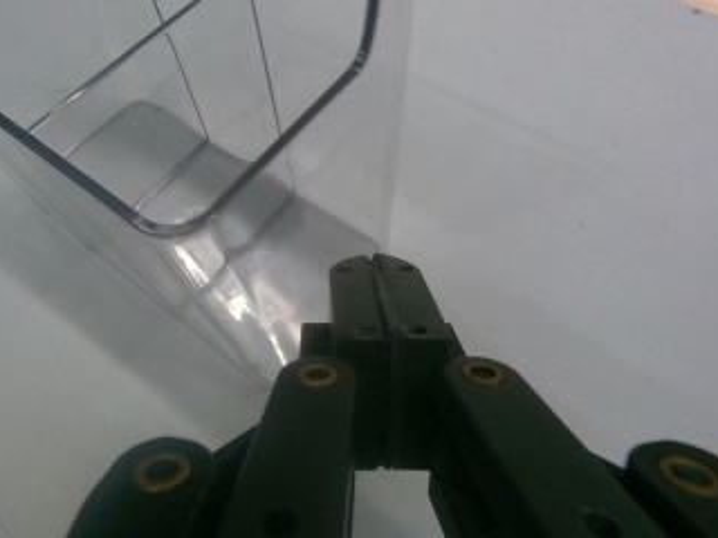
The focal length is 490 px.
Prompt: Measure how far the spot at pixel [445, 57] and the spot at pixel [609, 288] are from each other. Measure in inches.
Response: 4.4 inches

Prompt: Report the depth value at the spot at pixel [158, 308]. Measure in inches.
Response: 5.9 inches

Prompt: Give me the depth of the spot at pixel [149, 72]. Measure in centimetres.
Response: 20.3 centimetres

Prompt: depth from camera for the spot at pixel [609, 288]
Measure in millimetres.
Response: 154 millimetres

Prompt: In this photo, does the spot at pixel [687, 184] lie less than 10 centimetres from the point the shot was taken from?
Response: no

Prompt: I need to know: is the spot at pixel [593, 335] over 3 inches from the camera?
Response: yes

